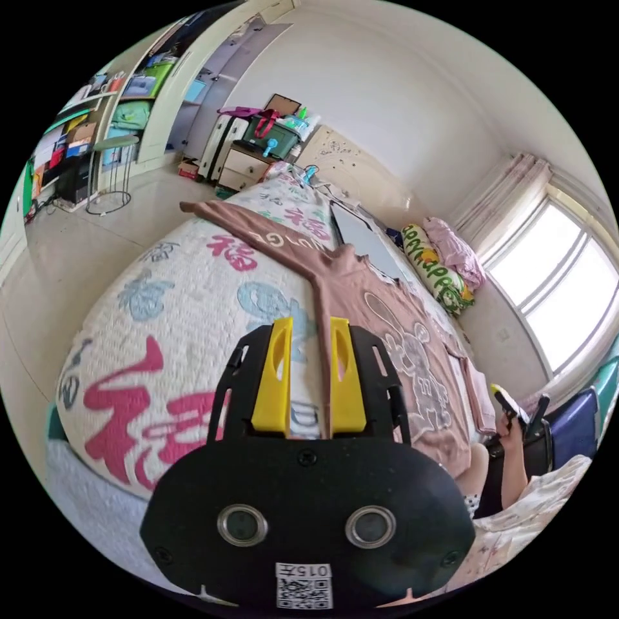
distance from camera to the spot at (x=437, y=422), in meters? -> 0.400 m
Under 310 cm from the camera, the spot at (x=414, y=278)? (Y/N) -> Y
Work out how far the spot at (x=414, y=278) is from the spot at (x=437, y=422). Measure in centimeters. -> 126.5 cm
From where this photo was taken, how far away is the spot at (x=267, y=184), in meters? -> 0.909 m
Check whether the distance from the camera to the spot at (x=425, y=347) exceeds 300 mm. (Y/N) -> Y
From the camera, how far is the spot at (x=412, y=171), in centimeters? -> 177.8 cm
